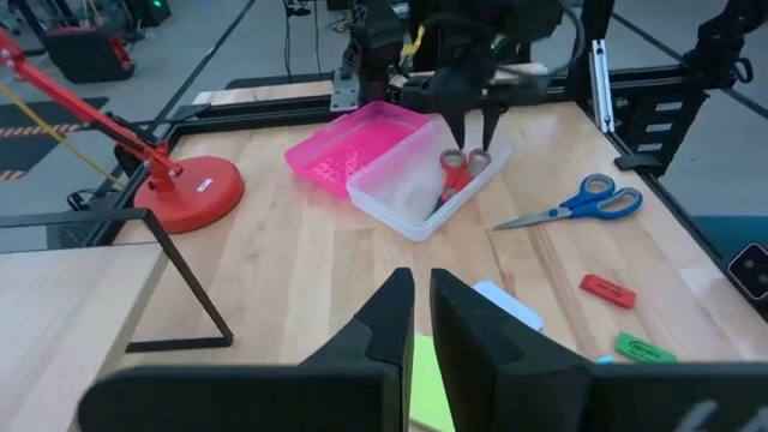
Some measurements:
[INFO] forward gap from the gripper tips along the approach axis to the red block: 25.2 cm
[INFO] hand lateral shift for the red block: right 21.1 cm
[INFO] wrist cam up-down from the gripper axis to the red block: down 14.6 cm
